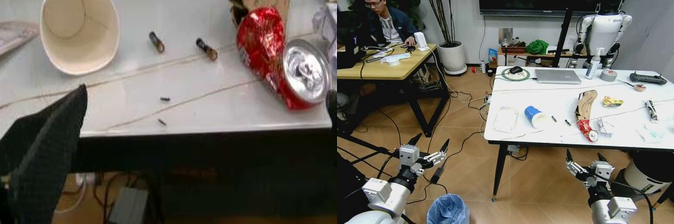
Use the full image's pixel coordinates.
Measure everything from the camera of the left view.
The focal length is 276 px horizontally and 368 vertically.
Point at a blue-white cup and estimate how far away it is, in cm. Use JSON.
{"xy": [81, 26], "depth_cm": 35.1}
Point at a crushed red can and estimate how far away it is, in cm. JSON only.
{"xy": [281, 60], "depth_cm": 27.1}
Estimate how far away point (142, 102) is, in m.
0.29
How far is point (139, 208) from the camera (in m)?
1.12
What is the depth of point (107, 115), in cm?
27.4
